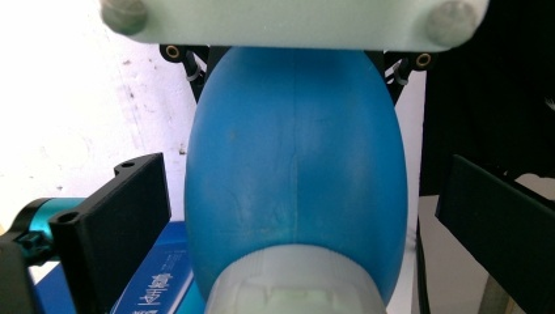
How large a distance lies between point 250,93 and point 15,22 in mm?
319

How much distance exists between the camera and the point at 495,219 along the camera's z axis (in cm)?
7.7

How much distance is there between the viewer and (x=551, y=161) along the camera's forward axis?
364 mm

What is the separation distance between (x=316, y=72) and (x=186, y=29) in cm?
2.9

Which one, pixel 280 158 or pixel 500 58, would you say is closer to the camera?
pixel 280 158

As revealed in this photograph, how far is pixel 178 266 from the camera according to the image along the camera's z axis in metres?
0.27

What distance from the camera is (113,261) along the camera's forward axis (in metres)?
0.07

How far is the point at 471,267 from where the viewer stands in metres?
1.21

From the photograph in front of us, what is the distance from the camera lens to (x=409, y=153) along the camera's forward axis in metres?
0.31

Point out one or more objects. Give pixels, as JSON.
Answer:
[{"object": "whitish cap", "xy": [293, 288]}]

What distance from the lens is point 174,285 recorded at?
244 mm

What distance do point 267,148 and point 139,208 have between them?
0.04 metres

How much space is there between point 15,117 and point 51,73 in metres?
0.07

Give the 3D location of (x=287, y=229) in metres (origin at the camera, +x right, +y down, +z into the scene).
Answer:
(0.002, 0.019, 0.074)

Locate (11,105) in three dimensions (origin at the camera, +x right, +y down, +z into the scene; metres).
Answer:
(-0.276, -0.054, 0.292)

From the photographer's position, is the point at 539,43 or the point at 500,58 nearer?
the point at 539,43

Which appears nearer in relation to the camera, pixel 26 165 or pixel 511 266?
pixel 511 266

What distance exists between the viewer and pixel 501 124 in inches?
13.80
